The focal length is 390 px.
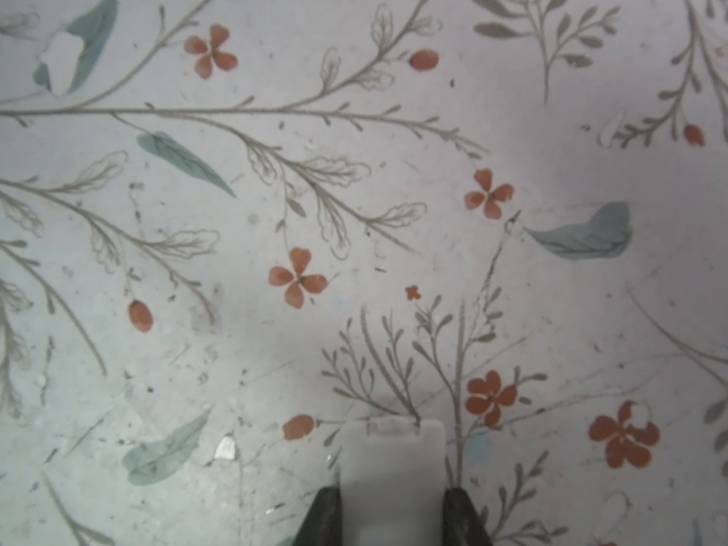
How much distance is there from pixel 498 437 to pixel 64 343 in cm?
11.6

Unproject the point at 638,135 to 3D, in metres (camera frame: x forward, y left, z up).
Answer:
(0.100, -0.074, 0.035)

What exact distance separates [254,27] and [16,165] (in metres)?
0.073

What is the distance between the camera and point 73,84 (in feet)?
0.372

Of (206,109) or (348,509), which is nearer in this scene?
(348,509)

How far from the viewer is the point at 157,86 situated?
0.366 ft

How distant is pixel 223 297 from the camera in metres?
0.105

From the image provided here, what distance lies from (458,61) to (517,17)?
20mm

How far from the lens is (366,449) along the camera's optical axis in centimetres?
9.2

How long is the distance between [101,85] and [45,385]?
2.99 inches

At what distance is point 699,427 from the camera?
0.301 feet

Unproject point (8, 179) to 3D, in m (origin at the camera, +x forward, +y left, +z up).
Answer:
(0.112, 0.094, 0.023)

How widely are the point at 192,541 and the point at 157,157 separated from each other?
94 mm

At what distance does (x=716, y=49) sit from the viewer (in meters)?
0.101

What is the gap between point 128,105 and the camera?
0.112 metres

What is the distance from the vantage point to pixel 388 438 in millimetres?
92

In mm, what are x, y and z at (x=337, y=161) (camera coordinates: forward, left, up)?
(106, 7, 28)

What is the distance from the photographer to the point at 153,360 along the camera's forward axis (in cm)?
10.4

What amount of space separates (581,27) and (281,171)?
90mm
